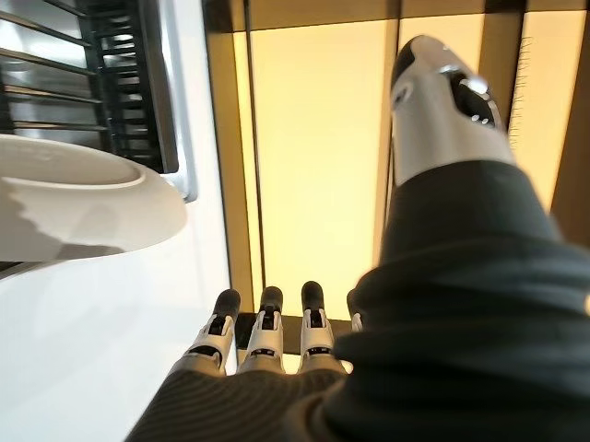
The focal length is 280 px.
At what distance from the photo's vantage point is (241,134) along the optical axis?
45.1cm

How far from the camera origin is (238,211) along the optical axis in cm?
49.0

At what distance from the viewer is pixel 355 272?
0.498 metres

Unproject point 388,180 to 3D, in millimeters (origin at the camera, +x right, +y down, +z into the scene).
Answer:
(153, -69, 436)

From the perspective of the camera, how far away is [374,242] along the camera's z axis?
476 millimetres

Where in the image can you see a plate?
[84, 199]

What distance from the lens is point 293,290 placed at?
20.76 inches

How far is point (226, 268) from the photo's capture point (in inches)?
20.79

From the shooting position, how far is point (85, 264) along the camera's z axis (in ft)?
0.820

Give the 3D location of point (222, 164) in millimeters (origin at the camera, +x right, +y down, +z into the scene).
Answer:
(-109, -99, 461)

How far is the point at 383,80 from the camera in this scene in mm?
398
